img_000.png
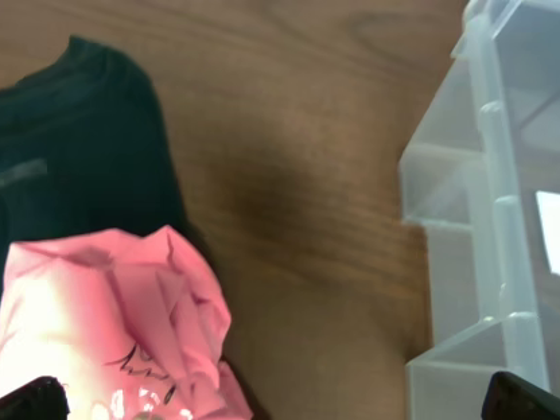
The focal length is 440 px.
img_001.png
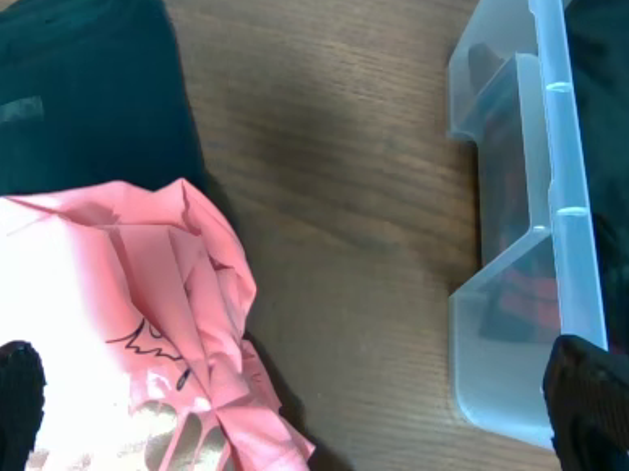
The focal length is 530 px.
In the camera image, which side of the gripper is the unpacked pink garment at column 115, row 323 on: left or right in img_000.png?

Left

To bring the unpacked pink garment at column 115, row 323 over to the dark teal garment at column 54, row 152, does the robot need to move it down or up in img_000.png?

Up

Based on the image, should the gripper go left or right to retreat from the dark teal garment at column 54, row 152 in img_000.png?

Right

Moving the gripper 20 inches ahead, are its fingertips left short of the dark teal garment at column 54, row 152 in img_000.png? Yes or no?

No

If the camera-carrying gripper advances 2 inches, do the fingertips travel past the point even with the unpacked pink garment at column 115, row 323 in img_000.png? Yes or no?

No

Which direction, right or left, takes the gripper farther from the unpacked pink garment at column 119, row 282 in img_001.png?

Right

